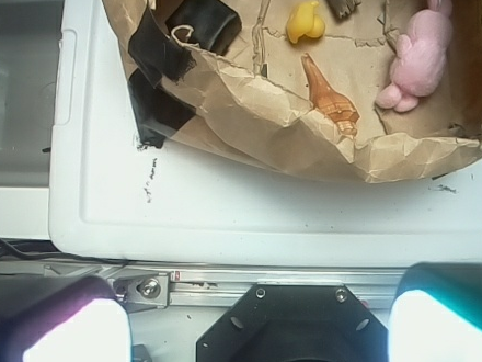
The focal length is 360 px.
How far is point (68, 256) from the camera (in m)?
0.296
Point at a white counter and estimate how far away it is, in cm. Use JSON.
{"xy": [299, 218], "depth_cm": 28.6}
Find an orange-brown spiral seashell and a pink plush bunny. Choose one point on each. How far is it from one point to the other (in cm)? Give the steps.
Orange-brown spiral seashell: at (332, 100), depth: about 27.5 cm
Pink plush bunny: at (416, 55), depth: about 25.8 cm
Offset in the image plane: about 6.6 cm
Depth offset = 27.5 - 25.8 = 1.7 cm
Total distance = sqrt(offset in the image plane^2 + depth offset^2) = sqrt(6.6^2 + 1.7^2) = 6.8 cm
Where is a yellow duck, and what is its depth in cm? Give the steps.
Pixel: (305, 22)
Edges: (286, 26), (322, 17)
Apparent size = sqrt((322 - 286)^2 + (26 - 17)^2) = 37 px
Real size: about 3.0 cm
Depth = focal length * real size / apparent size = 360 * 3.0 / 37 = 29.2 cm
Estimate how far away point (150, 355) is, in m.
0.281
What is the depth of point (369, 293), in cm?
28.3
